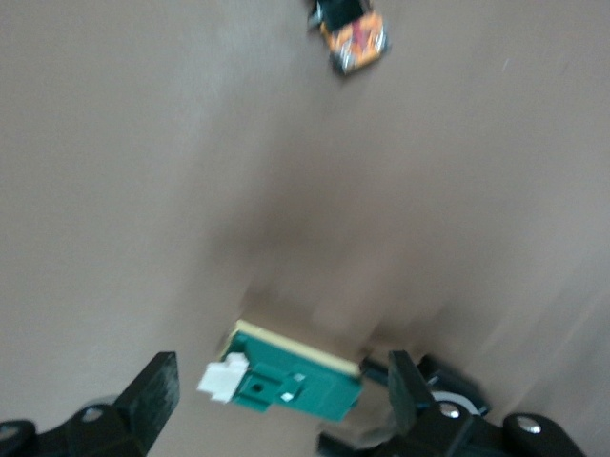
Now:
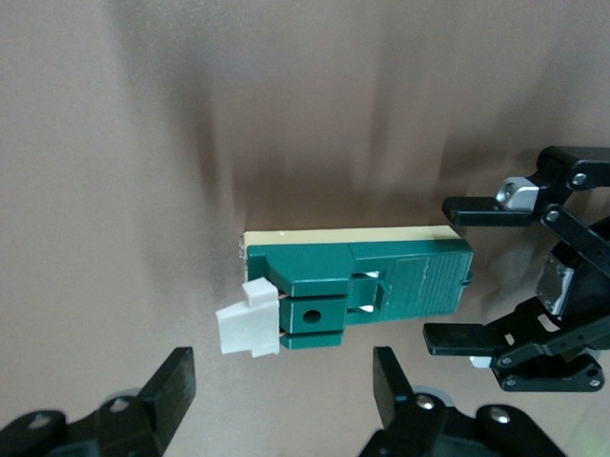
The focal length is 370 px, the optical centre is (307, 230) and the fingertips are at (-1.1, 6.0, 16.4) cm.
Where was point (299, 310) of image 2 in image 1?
[252, 381]
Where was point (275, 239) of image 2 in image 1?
[254, 331]
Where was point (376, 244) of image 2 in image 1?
[310, 359]
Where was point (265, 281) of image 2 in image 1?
[243, 356]
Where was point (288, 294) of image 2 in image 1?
[250, 369]
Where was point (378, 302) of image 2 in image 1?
[297, 395]
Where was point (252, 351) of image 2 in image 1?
[214, 395]
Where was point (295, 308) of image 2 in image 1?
[250, 379]
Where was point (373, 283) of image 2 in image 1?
[298, 382]
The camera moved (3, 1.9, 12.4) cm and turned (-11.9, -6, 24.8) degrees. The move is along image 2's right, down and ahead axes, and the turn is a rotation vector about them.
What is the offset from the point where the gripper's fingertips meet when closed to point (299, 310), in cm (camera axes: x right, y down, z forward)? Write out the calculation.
Same point in image 1: (252, 381)
Lens distortion: small
Corrected for the turn = (252, 381) rotated by (11.9, 6, -24.8) degrees = (340, 300)
Shift in x = 340 − 299 = 41 px
Pixels from centre = 340 − 307 = 33 px
Depth = (focal length × move right − pixels from centre × move ahead) ÷ shift = (370 × 3 − 33 × 12.4) ÷ 41 = (1110 − 409.2) ÷ 41 = 700.8 ÷ 41 = 17.1 cm
Right of the camera = (x − centre x) × depth ÷ focal length = (299 − 307) × 17.1 ÷ 370 = -0.4 cm
Down from the camera = (y − centre y) × depth ÷ focal length = (310 − 230) × 17.1 ÷ 370 = 3.7 cm
From the fingertips = (right, down, depth) − fingertips = (-0.4, 3.7, 17.1) − (-1.1, 6.0, 16.4) = (0.7, -2.3, 0.7) cm
Between the fingers? no
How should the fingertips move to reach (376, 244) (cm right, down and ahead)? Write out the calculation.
Same point in image 1: (310, 359)
Lens distortion: small, but the point shifts too little to triangulate reliably
Depth ≈ 18.6 cm
Right of the camera = (x − centre x) × depth ÷ focal length = (376 − 307) × 18.6 ÷ 370 = 3.5 cm
Down from the camera = (y − centre y) × depth ÷ focal length = (244 − 230) × 18.6 ÷ 370 = 0.7 cm
From the fingertips = (right, down, depth) − fingertips = (3.5, 0.7, 18.6) − (-1.1, 6.0, 16.4) = (4.6, -5.3, 2.2) cm
Between the fingers? no
